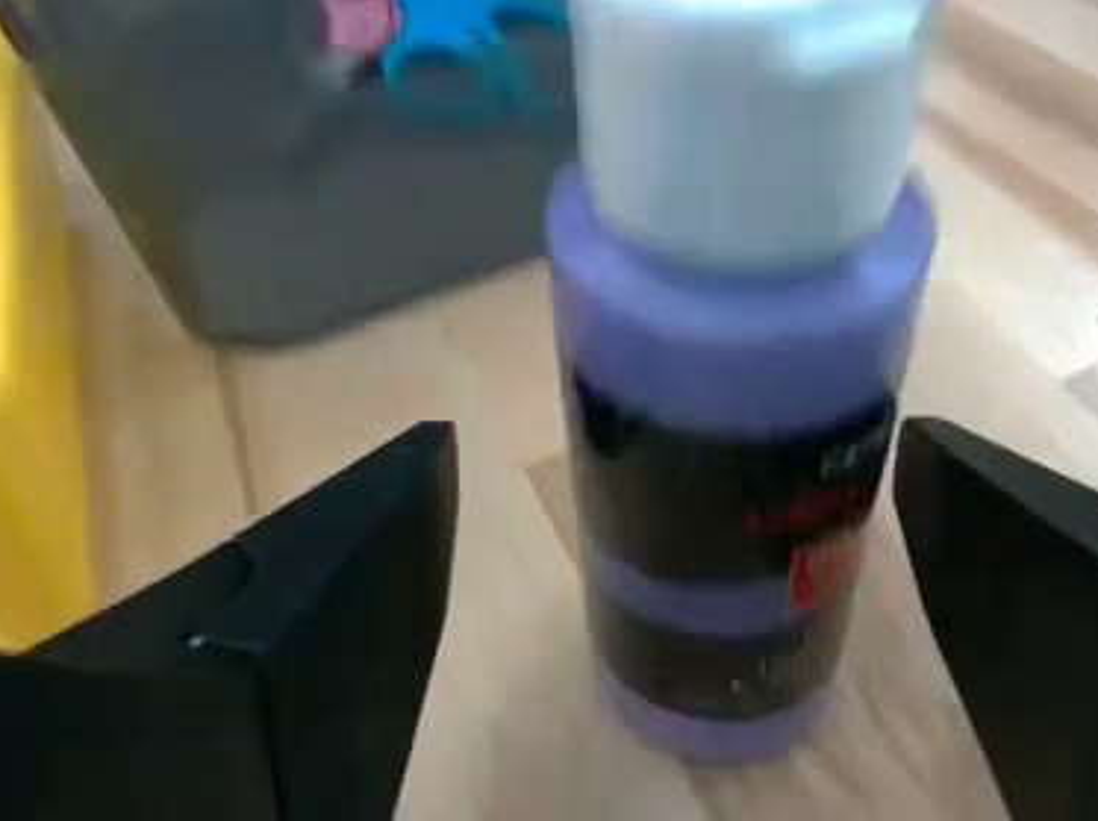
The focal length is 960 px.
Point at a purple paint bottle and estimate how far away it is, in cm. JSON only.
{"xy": [740, 219], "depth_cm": 6.9}
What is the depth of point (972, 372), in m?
0.170
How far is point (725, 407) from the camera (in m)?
0.077
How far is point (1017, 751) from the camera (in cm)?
8.3
